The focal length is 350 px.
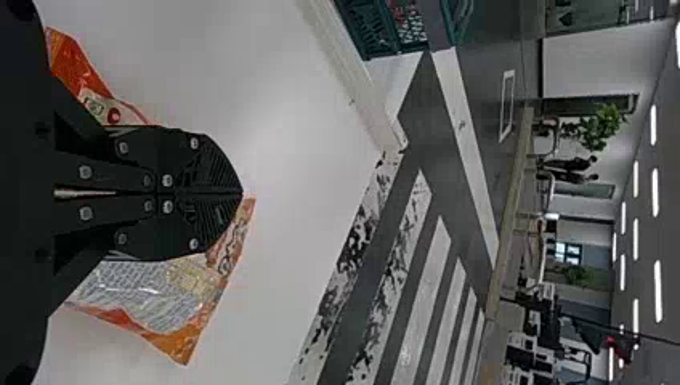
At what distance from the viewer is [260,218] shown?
43.3 cm

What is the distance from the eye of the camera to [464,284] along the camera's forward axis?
4.42 m

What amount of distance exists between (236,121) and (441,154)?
307.6cm

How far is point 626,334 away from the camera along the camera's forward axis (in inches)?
198.66

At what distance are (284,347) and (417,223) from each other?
252.5cm

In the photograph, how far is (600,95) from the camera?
9673 millimetres

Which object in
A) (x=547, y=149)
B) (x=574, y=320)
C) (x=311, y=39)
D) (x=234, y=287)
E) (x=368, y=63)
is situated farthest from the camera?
(x=547, y=149)

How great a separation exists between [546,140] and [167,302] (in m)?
9.29

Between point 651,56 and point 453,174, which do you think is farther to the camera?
point 651,56

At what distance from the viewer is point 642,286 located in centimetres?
821.0

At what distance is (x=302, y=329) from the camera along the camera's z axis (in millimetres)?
518

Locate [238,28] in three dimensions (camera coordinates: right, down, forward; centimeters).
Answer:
(-11.9, -18.1, 38.5)

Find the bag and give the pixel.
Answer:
[151,289]

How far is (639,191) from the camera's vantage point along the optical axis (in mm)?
9518

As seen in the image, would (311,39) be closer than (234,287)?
No

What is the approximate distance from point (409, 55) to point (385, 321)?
85.64 inches

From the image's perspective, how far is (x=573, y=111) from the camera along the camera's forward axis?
9.96m

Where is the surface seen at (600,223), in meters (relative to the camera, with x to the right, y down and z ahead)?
(9.363, 1.205, 12.676)
